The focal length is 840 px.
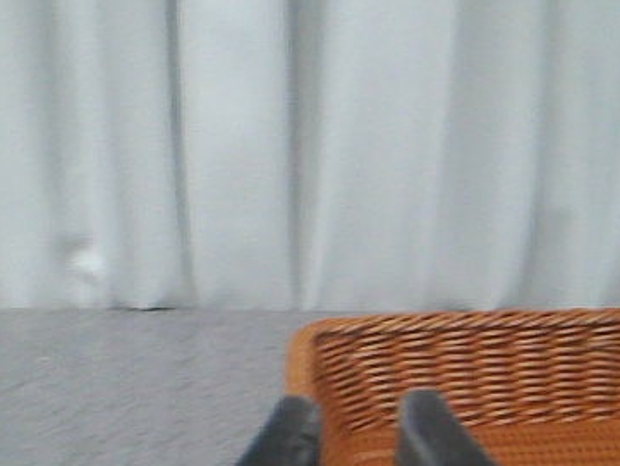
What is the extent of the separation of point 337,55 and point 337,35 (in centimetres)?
1.4

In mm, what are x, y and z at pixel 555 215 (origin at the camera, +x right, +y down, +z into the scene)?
(191, -13, 652)

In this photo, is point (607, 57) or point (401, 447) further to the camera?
point (607, 57)

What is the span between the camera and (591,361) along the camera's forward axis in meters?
0.48

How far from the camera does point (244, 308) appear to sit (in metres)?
0.67

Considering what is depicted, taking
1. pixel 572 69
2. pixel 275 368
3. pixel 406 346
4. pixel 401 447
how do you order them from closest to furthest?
1. pixel 401 447
2. pixel 406 346
3. pixel 275 368
4. pixel 572 69

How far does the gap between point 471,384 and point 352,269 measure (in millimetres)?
194

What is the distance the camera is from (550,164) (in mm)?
637

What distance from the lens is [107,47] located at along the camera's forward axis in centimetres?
58.7

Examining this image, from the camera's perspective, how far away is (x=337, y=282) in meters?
0.66

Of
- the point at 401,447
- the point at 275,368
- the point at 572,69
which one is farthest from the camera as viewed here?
the point at 572,69

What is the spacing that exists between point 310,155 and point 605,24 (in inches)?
9.11

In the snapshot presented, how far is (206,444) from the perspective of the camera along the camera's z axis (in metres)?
0.48

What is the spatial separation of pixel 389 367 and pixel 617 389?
133 millimetres

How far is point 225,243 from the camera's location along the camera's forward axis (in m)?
0.64

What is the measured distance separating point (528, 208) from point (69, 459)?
1.203 feet

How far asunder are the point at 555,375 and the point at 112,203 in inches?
13.30

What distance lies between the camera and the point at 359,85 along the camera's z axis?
1.969 feet

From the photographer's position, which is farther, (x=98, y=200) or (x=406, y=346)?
(x=98, y=200)

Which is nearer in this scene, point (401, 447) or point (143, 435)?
point (401, 447)

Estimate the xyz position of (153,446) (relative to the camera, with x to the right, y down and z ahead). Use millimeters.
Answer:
(-88, 120, 482)

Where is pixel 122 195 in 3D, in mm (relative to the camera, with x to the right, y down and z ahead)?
(-136, -27, 626)

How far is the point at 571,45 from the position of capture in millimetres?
613
